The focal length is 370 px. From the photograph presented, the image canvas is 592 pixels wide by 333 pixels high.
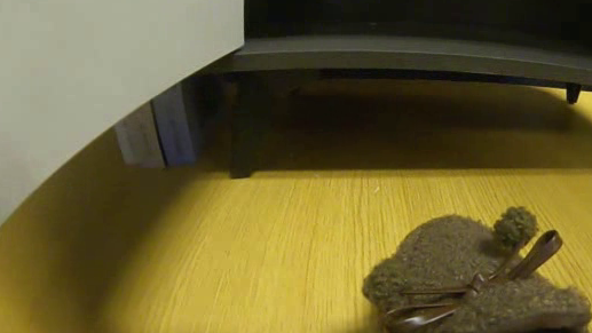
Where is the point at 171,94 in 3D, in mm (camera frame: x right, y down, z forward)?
(-131, -80, 349)

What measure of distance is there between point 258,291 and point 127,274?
4.26 inches

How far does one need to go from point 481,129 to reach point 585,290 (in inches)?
10.60

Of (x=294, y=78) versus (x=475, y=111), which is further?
(x=475, y=111)

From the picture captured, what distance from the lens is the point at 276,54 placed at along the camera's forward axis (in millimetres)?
264

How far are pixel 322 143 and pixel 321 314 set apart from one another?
0.230m

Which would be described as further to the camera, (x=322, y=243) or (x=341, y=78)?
(x=341, y=78)

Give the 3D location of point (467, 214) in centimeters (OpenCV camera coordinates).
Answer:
(12.9, 4.2, 25.4)

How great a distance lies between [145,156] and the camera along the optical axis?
15.18 inches

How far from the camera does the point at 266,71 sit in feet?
1.005

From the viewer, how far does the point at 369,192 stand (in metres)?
0.297

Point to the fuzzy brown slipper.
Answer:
(471,315)

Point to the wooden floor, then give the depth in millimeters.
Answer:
(180, 279), 233 millimeters

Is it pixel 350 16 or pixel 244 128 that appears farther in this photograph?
pixel 350 16

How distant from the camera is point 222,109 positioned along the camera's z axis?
0.480 meters

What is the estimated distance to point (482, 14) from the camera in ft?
1.452

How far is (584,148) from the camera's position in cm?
32.6

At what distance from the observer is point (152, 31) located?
0.517 feet

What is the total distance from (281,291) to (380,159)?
0.185 meters
